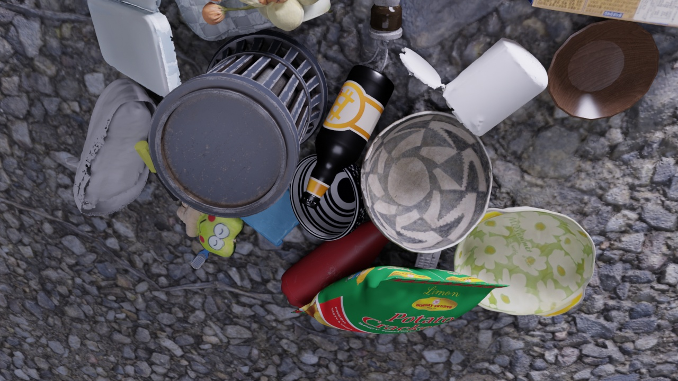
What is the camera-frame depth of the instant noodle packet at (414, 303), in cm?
69.1
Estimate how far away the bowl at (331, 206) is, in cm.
68.1
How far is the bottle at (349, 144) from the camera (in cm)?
60.1
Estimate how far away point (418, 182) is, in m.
0.598
